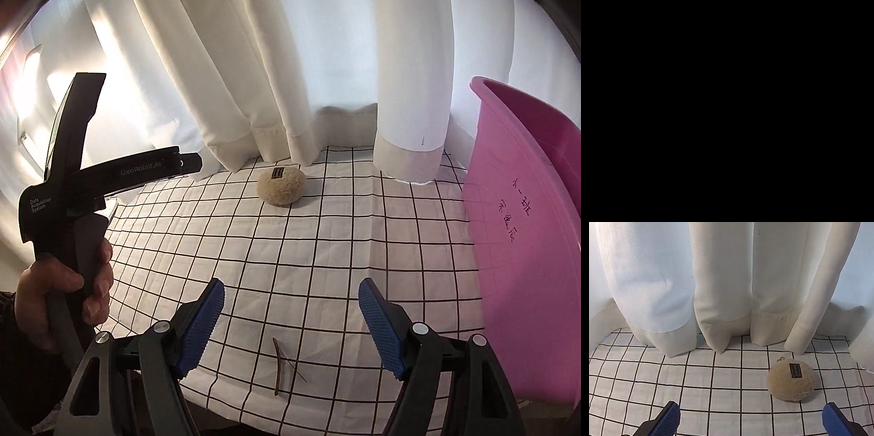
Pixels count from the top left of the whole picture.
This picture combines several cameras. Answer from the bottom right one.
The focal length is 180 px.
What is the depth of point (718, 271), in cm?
19.5
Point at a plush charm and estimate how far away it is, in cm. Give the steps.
Location: (791, 381)
Endpoints: (787, 401), (794, 359)
Size in the image = √((794 - 787)² + (401 - 359)²) = 43 px
Real size ≈ 6.5 cm
Depth = focal length · real size / size in the image = 180 · 6.5 / 43 = 27.2 cm
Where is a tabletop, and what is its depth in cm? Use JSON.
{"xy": [740, 435], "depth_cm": 23.9}
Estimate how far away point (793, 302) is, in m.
0.267
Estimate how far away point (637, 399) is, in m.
0.250
